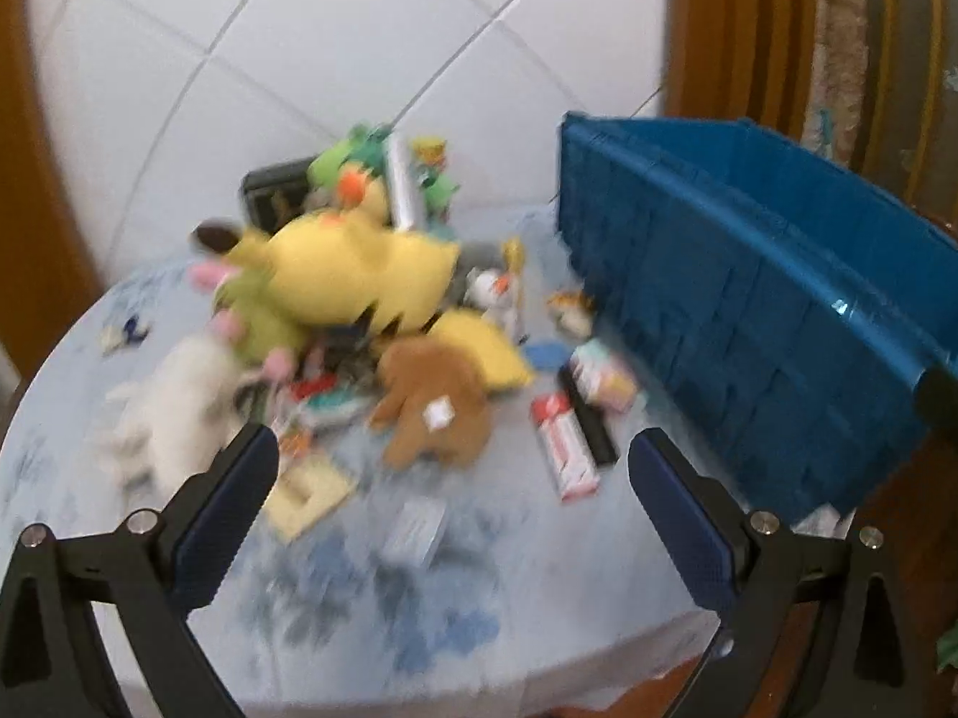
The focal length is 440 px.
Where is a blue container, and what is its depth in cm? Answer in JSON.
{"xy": [783, 295], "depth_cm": 27.3}
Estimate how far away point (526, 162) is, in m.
0.976
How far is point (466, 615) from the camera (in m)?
0.330
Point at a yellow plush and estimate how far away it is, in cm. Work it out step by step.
Pixel: (460, 328)
Edge pixels: (444, 312), (522, 386)
Size in the image = √((522 − 444)² + (386 − 312)²) = 108 px
True size ≈ 12.2 cm
Distance from the camera = focal length × true size / size in the image = 440 × 12.2 / 108 = 49.7 cm
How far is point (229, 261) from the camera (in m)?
0.389
